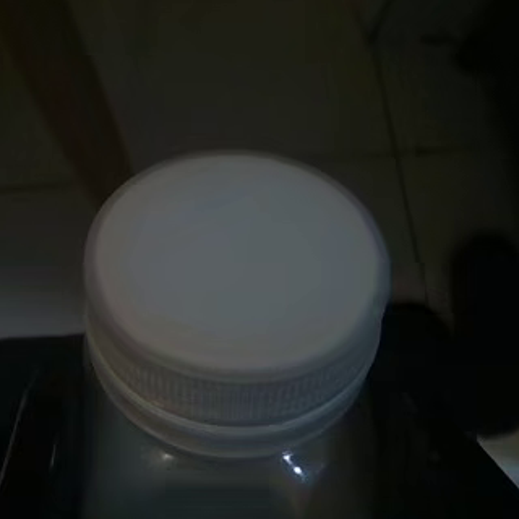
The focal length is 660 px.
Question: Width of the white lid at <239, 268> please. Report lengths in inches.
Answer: 1.3

